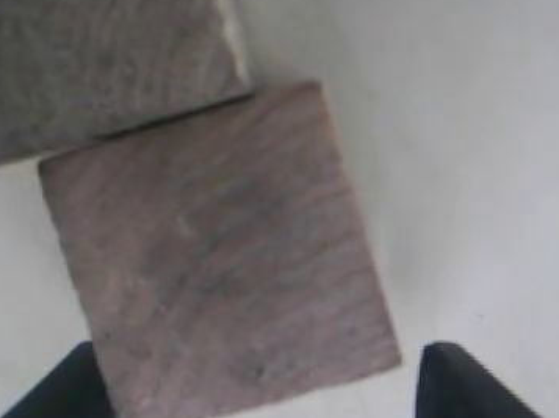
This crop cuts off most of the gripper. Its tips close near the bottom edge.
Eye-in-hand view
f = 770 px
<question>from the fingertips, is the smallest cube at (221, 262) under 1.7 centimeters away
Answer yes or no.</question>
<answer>no</answer>
